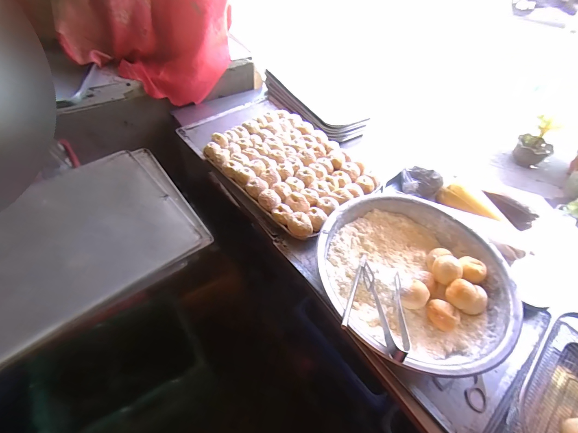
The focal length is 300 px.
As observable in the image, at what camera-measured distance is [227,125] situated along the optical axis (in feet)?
2.99

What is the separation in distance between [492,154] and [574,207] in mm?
786

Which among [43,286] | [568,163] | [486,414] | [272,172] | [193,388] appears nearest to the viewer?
[486,414]

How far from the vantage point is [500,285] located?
0.52 m

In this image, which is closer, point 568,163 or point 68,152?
point 68,152

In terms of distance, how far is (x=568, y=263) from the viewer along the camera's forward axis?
2.140 ft

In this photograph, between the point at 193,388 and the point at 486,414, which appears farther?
the point at 193,388

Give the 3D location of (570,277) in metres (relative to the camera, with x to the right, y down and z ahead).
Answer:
(0.608, 0.132, 0.648)

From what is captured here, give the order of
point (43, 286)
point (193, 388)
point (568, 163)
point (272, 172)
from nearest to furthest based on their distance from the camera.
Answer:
point (43, 286) → point (272, 172) → point (193, 388) → point (568, 163)

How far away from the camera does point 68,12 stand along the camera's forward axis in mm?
750

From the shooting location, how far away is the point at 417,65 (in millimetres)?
2104

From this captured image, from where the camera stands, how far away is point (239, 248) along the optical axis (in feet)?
3.28

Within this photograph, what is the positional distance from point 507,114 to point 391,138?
0.81 meters

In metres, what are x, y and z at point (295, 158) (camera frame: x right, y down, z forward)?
(0.016, -0.143, 0.739)

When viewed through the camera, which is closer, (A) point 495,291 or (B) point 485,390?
(B) point 485,390

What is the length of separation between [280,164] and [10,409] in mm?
862

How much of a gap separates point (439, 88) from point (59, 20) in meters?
2.17

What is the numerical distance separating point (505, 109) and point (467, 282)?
7.071 ft

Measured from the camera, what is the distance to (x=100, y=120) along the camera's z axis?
2.901 feet

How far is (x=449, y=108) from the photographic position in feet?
7.08

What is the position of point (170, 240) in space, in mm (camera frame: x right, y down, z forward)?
(-230, 47, 582)

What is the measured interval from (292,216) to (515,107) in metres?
2.24

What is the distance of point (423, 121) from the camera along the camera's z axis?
2.21 metres
